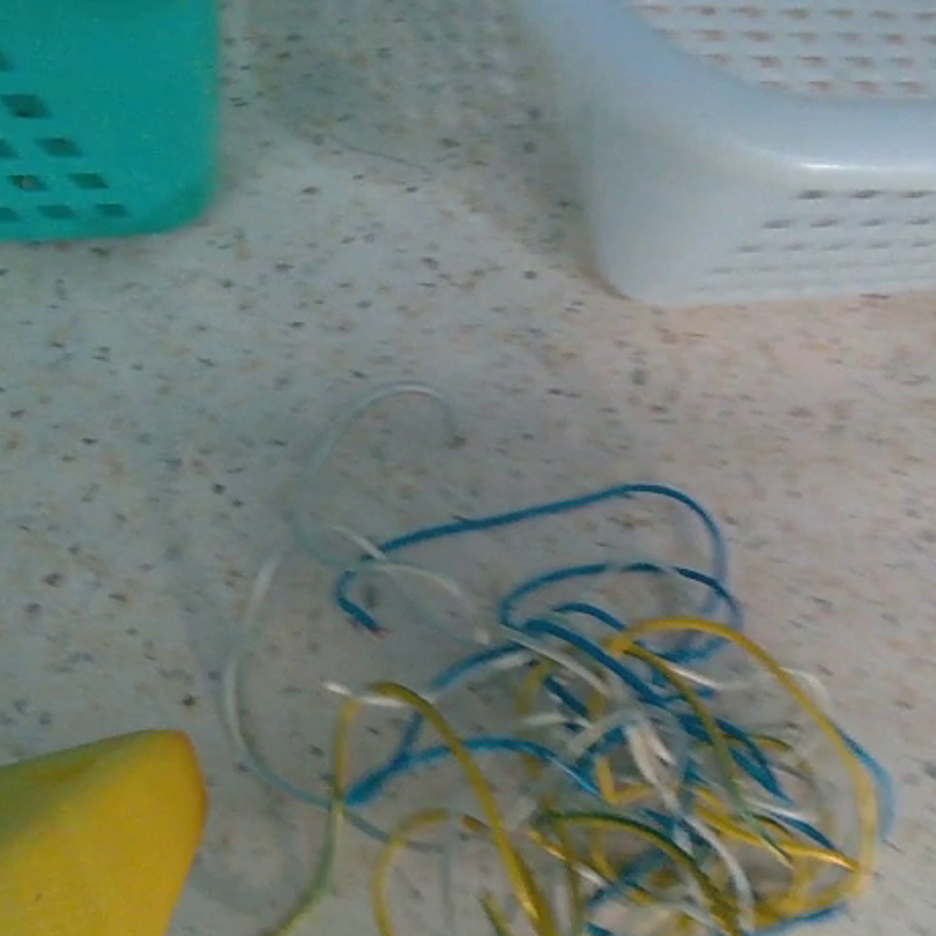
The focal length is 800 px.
Input: Across and up/down, how far is the teal basket at (x=52, y=113) from where the TCP is pointing? (in millimetres) Just the number. Use signs: + is right and down.
Output: (-90, -69)
Input: Across and up/down, how far is the white basket at (x=888, y=184) from where the TCP is pointing? (in millimetres) Just the number. Use signs: + is right and down.
Output: (39, -61)
Input: Need depth of the teal basket at (x=52, y=113) from the camera. (in millimetres) Just the number.
Output: 129
Input: How far away along the pointing direction is the white basket at (x=888, y=184) from the gripper fingertips? (in millimetres) Just the number.
Output: 45
